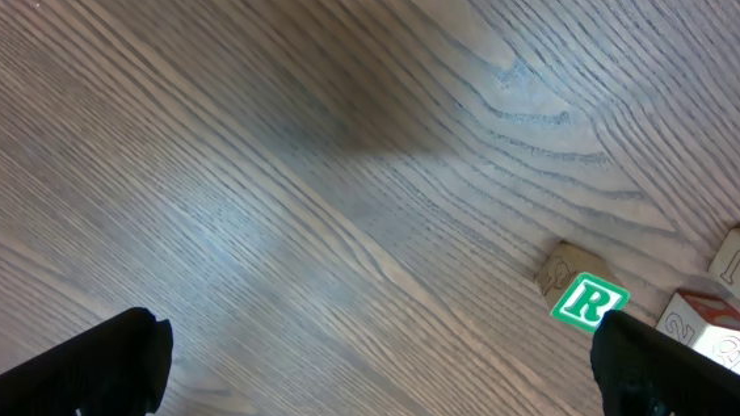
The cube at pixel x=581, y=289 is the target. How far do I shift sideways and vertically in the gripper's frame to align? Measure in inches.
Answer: 4.3 right, 2.8 down
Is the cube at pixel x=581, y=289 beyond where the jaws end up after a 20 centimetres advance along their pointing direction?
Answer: no
